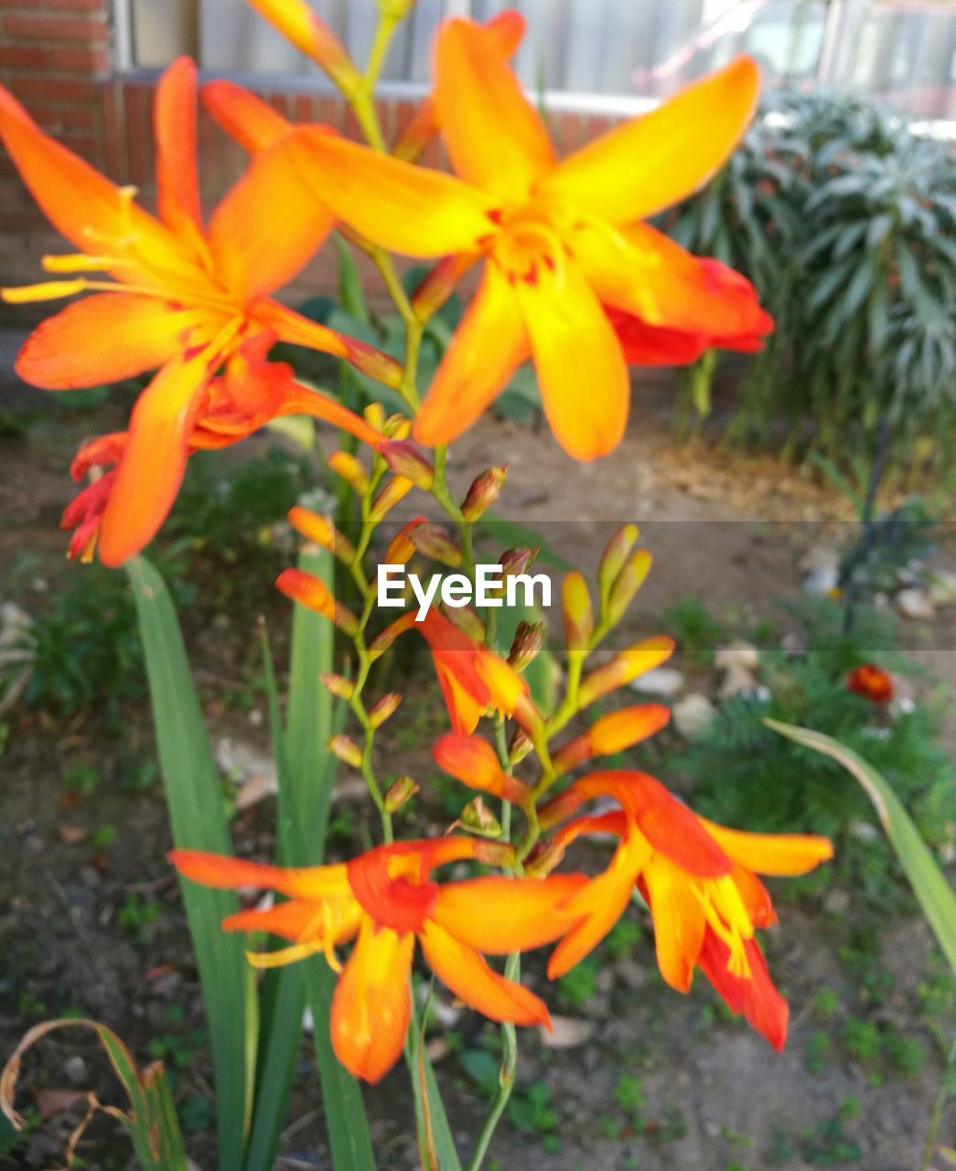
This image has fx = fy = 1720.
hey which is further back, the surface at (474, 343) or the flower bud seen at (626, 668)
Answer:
My answer is the flower bud seen at (626, 668).
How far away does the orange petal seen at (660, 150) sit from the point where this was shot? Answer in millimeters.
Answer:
190 millimetres.
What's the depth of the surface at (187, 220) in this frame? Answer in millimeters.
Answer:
204 millimetres.
